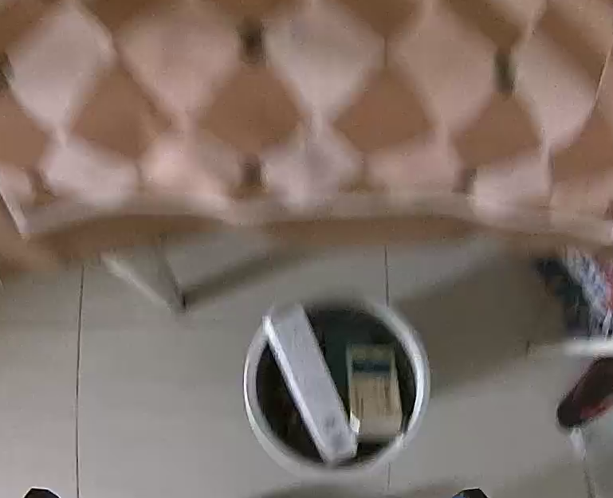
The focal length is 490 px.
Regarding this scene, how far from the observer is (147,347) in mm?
829

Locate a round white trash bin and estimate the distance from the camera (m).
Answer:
[414,370], 0.617 m

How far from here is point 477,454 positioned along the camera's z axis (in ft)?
2.75

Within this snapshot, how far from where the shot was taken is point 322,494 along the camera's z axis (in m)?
0.78

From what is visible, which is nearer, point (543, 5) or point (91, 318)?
point (543, 5)

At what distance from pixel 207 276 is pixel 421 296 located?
1.335 feet

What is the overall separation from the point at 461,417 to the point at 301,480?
0.33m

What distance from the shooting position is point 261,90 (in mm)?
213

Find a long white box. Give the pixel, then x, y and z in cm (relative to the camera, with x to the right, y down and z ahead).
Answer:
[311,382], at (0.7, 16.1, 57.4)

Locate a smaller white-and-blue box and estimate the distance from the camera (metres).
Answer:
(371, 389), 0.612 metres

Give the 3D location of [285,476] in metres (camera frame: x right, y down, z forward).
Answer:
(-0.031, 0.393, 0.783)

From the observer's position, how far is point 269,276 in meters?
0.90

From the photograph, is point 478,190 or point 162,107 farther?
point 478,190

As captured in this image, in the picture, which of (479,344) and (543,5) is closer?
(543,5)

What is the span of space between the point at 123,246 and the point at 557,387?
0.93 meters

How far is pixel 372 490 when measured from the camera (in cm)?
79.2

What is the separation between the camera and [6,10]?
0.609 feet

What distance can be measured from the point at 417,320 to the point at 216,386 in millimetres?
395

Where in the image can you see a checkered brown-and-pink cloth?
(328, 76)

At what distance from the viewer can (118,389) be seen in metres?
0.80

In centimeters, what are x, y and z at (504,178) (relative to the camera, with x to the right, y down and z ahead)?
(11.4, -4.5, 26.5)
